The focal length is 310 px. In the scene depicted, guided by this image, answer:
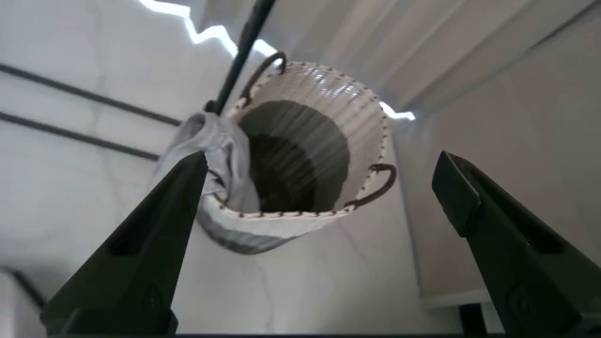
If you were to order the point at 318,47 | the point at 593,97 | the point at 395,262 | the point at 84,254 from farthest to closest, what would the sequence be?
the point at 318,47
the point at 395,262
the point at 593,97
the point at 84,254

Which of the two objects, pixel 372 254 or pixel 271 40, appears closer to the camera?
pixel 372 254

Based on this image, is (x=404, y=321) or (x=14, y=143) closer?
(x=14, y=143)

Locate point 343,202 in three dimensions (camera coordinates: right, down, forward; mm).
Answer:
(110, 76, 710)

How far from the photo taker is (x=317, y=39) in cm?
131.1

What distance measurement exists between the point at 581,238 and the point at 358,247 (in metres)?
0.64

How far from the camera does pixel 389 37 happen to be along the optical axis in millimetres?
1248

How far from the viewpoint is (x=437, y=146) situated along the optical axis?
130.0cm

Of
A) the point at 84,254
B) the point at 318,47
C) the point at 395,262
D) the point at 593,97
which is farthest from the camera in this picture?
the point at 318,47

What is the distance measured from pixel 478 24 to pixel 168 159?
49.33 inches

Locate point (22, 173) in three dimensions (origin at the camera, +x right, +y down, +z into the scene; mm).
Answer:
(-675, 9, 746)

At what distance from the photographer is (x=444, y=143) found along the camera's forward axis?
1274 millimetres

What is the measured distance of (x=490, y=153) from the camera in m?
1.09

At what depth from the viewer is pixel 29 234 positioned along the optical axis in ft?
2.30

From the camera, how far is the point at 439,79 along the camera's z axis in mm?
1398

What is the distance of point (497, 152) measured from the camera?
107.3cm

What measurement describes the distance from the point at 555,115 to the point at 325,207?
80.9 centimetres

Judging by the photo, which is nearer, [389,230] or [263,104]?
[263,104]

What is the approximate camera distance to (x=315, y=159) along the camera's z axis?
974mm

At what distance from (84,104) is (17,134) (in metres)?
0.18

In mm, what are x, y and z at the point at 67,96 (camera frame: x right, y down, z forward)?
(-663, -213, 877)

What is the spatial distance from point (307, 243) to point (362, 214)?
285mm

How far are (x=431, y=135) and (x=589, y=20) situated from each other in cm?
61.1
